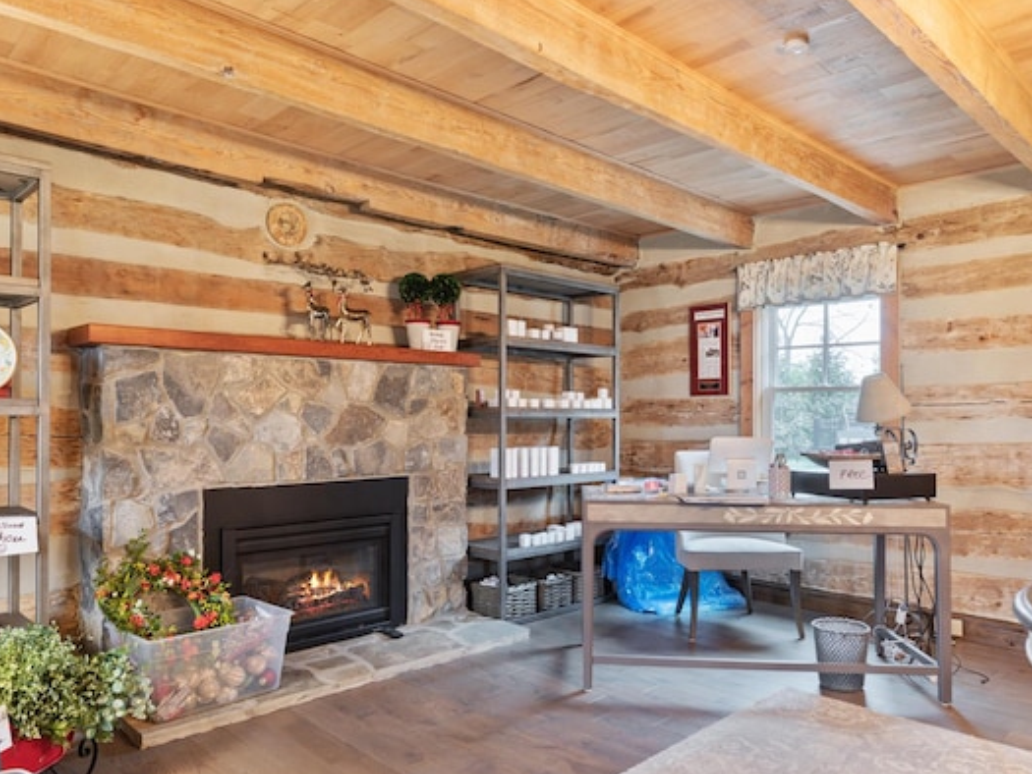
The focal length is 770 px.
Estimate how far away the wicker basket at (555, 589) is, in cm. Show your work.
Endpoints: (555, 573), (555, 610)
True size ~ 23.5 cm
Size in the image = 610 - 573 = 37 px
Depth = focal length * true size / size in the image = 770 * 23.5 / 37 = 489.1 cm
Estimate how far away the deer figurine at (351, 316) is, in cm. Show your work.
Endpoints: (344, 288), (344, 342)
True size ~ 29.3 cm
Size in the image = 342 - 288 = 54 px
Depth = focal length * true size / size in the image = 770 * 29.3 / 54 = 417.8 cm
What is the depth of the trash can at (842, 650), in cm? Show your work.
Endpoints: (841, 617), (841, 693)
True size ~ 33.9 cm
Size in the image = 693 - 617 = 76 px
Depth = focal length * true size / size in the image = 770 * 33.9 / 76 = 343.5 cm
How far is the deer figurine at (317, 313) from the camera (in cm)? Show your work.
Endpoints: (310, 280), (316, 339)
True size ~ 30.9 cm
Size in the image = sqrt((316 - 310)**2 + (339 - 280)**2) = 59 px
Depth = focal length * true size / size in the image = 770 * 30.9 / 59 = 403.3 cm
